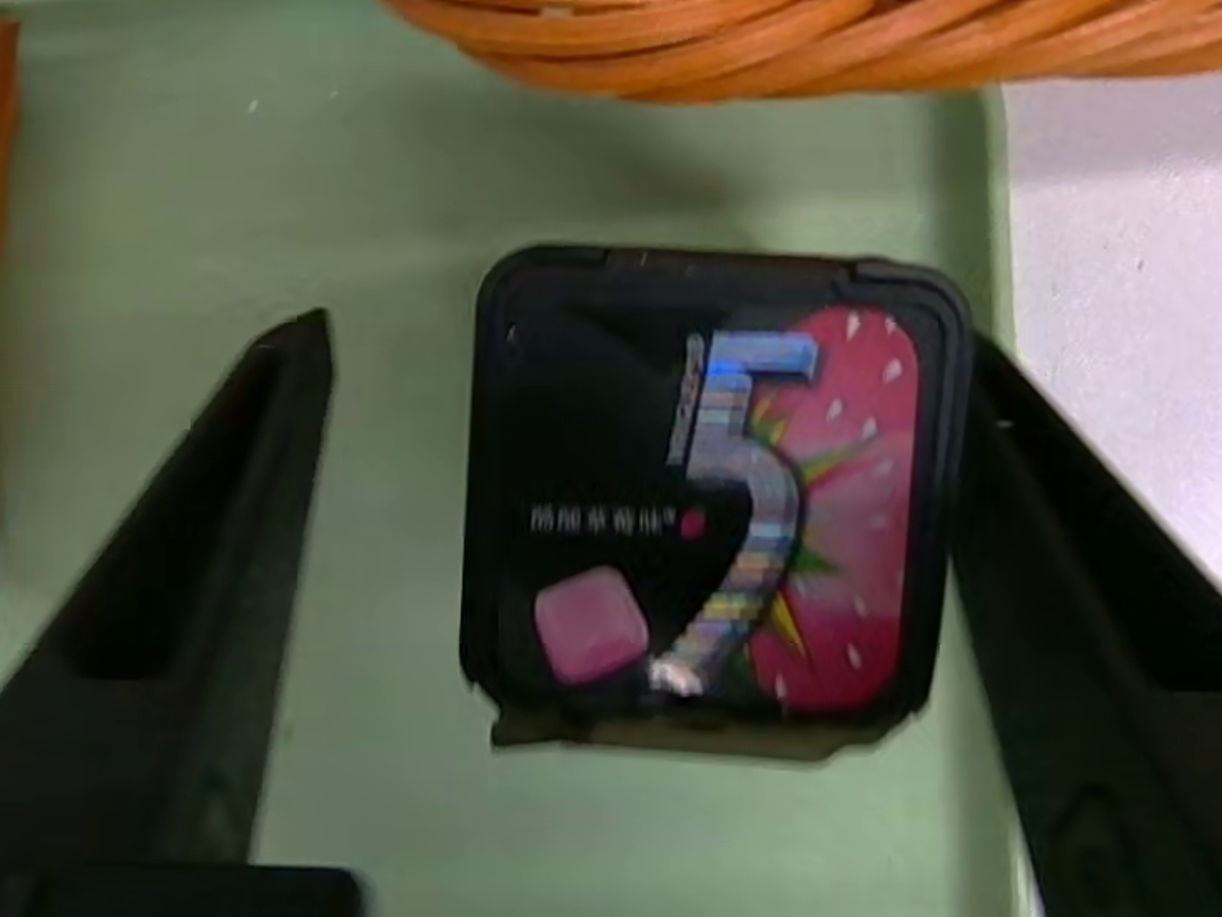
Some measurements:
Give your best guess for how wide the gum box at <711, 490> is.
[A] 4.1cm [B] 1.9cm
A
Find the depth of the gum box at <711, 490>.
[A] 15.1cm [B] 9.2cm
B
